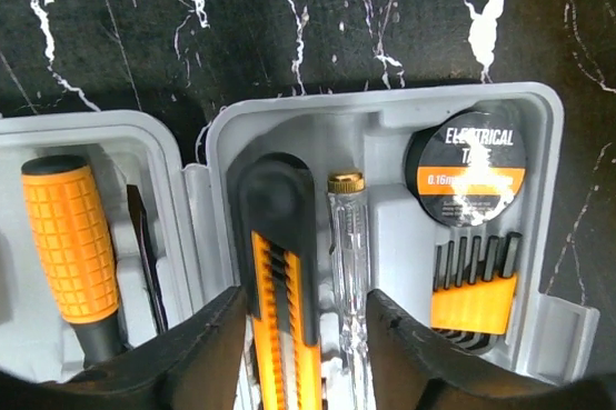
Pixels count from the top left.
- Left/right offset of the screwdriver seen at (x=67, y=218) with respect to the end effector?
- left by 7.4 cm
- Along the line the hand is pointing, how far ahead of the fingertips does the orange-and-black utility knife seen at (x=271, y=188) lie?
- around 2.1 cm
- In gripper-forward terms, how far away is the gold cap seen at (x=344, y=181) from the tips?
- around 3.3 cm
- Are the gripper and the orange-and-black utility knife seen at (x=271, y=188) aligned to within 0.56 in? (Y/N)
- N
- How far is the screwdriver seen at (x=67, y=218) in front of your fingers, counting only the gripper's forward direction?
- around 1.0 cm
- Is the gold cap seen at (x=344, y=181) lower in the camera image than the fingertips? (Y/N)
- N
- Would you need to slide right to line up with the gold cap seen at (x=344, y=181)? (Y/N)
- Y
